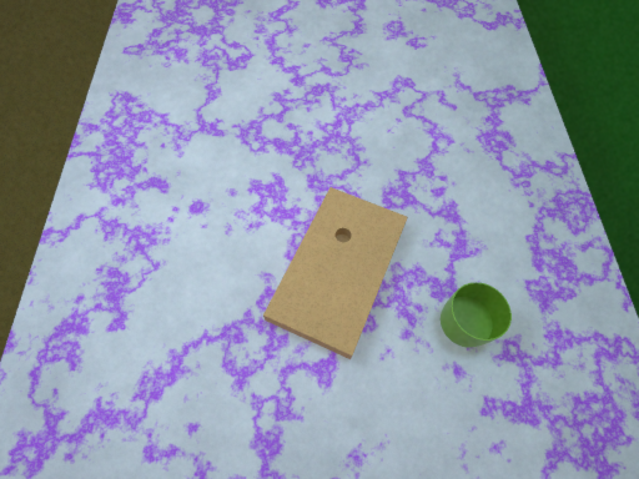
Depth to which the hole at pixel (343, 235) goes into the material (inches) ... 0.6
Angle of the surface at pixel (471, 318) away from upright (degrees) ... 90
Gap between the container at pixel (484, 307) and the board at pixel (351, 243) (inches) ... 2.5
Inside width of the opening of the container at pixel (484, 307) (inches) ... 2.0
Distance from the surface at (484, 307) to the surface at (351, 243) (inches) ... 5.7
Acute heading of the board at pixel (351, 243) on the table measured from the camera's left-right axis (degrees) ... 66
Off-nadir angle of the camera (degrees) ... 26
